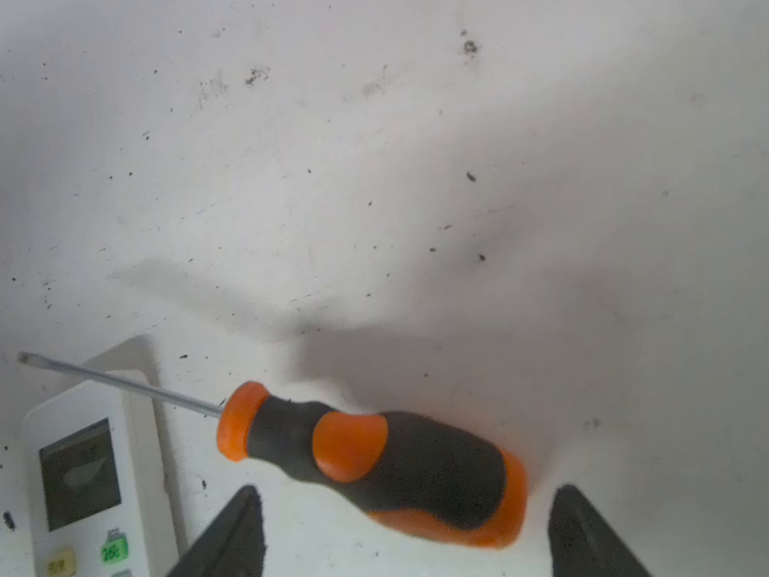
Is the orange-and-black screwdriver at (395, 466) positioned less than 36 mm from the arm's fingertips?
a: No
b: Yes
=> b
